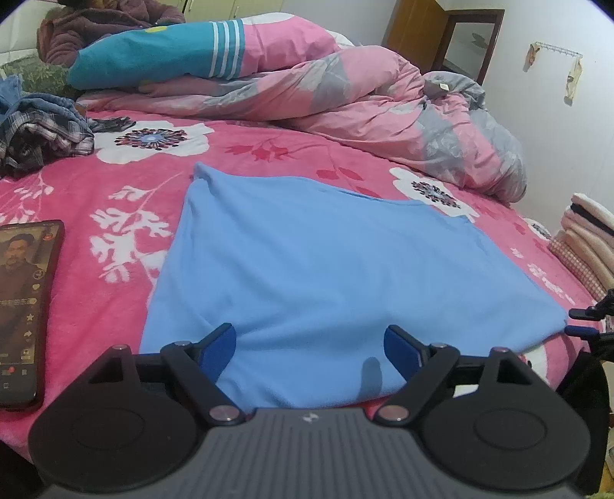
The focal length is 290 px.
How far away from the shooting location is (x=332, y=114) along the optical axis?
27.51 inches

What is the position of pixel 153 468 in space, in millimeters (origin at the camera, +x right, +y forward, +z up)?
(-30, 39, -39)

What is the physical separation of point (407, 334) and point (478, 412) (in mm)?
72

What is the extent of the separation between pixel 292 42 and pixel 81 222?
695mm

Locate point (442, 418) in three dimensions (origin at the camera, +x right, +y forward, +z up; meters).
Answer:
(0.031, 0.054, -0.035)

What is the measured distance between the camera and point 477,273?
0.31 meters

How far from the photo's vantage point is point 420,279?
261 millimetres

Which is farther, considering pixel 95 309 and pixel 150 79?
pixel 150 79

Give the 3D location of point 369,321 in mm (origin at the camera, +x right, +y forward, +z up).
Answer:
(42, 195, -40)

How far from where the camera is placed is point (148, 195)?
9.96 inches

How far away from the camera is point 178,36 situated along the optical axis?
44.6cm

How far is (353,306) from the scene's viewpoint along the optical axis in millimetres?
202

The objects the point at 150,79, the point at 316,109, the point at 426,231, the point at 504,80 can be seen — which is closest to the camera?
the point at 426,231

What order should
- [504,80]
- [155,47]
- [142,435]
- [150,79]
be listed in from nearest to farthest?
[142,435]
[155,47]
[150,79]
[504,80]

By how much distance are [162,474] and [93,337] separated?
12.3 cm

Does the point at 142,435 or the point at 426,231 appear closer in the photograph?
the point at 142,435

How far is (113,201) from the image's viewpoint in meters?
0.22

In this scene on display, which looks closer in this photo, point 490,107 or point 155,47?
point 155,47

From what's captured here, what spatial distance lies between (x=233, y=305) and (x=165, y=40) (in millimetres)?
652

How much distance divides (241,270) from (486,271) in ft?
0.97

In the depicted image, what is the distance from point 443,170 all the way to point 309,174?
484 millimetres

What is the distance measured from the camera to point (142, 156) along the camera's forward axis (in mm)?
339

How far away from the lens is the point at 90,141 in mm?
305
